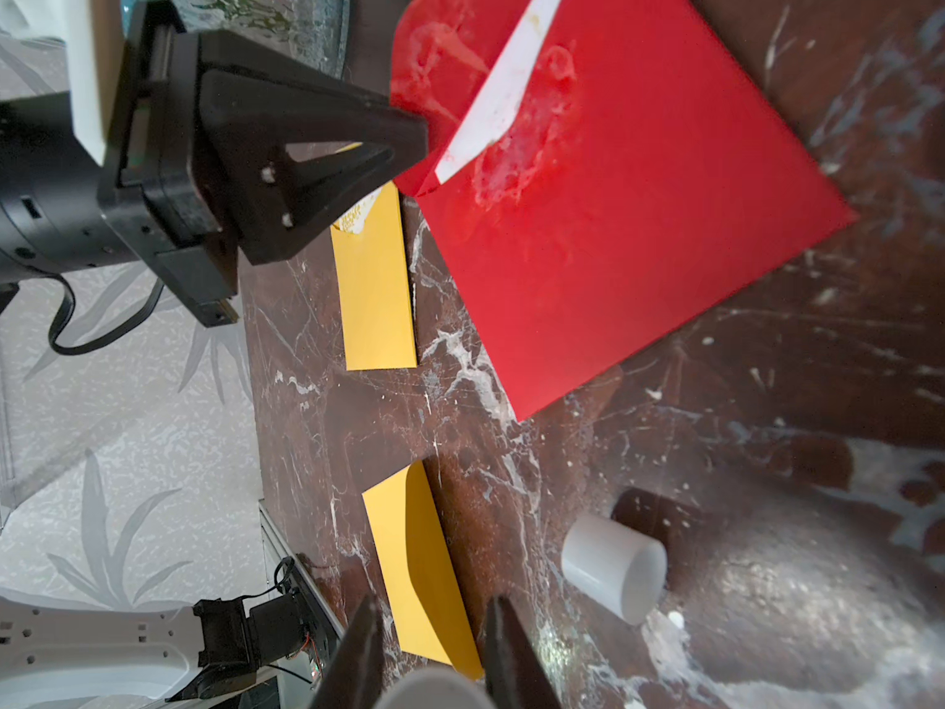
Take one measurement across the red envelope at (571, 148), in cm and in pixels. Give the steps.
True size: about 11.7 cm
Opposite edges: (432, 232), (728, 54)
Size in pixels = sqrt((728 - 432)^2 + (232 - 54)^2) = 345 px
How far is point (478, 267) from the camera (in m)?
0.178
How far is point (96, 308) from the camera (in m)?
0.661
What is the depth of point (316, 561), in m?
0.490
